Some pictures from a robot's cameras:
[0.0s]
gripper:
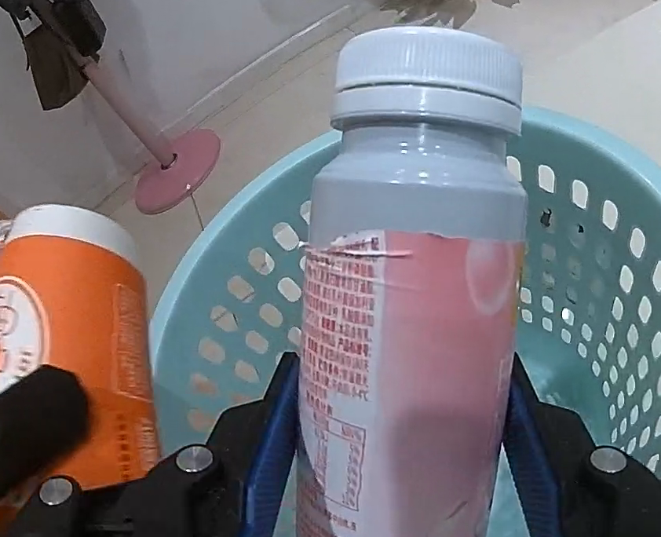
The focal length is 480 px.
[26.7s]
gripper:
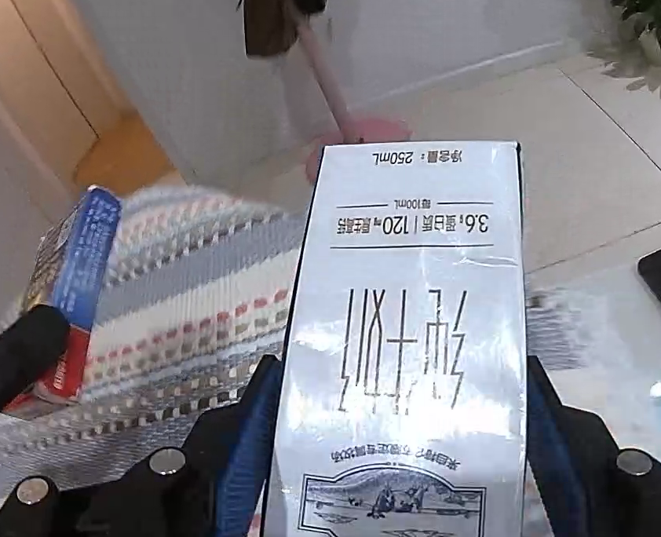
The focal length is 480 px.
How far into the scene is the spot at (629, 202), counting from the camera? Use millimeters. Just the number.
1085
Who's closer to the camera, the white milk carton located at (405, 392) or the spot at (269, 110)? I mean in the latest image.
white milk carton located at (405, 392)
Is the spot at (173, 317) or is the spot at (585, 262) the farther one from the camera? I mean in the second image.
spot at (585, 262)
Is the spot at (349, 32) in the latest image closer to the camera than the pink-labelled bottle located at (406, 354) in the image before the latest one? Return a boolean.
false
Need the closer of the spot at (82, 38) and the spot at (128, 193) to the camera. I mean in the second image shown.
spot at (128, 193)
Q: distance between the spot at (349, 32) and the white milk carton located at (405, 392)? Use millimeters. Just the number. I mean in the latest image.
1663
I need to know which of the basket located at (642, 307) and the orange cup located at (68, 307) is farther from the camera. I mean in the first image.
basket
